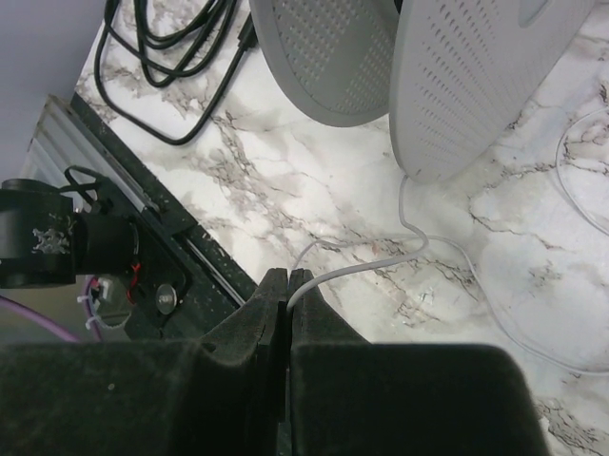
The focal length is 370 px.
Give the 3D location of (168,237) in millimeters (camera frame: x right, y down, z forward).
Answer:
(-142, 8, 384)

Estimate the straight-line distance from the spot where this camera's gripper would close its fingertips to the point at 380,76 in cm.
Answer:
11.3

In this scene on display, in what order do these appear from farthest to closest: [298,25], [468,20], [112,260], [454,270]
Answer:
[112,260]
[454,270]
[298,25]
[468,20]

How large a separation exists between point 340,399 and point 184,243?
14.62 inches

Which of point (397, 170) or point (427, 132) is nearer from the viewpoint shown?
point (427, 132)

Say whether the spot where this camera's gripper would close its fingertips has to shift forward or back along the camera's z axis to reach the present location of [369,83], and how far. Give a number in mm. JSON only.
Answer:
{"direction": "forward", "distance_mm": 37}

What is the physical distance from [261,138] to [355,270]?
147 mm

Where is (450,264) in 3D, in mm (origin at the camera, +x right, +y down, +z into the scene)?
(94, 23, 245)

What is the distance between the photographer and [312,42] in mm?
153

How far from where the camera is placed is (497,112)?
0.632 ft

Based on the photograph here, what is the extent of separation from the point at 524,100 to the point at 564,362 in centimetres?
15.4

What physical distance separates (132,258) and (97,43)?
29.7 cm

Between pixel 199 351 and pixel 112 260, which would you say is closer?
pixel 199 351

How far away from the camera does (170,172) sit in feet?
1.283

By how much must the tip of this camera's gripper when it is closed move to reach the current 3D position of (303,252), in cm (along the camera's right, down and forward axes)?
(0.3, -0.2, 15.2)

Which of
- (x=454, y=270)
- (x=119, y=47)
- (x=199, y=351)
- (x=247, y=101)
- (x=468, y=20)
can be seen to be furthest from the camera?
(x=119, y=47)

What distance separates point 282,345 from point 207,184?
29.7 centimetres

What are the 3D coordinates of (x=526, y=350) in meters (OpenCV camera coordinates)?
(0.130, 0.071, 0.220)

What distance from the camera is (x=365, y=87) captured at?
0.615 ft

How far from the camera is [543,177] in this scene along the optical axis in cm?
22.1

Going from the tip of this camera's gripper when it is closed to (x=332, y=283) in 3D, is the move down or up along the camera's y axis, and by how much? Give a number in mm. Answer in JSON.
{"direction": "down", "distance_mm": 22}

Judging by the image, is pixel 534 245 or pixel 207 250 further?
pixel 207 250

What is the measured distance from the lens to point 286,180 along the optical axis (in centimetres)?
31.5

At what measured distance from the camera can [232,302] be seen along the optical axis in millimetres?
339

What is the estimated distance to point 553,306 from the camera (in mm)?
214

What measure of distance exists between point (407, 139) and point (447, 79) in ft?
0.079

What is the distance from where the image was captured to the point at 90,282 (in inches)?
17.64
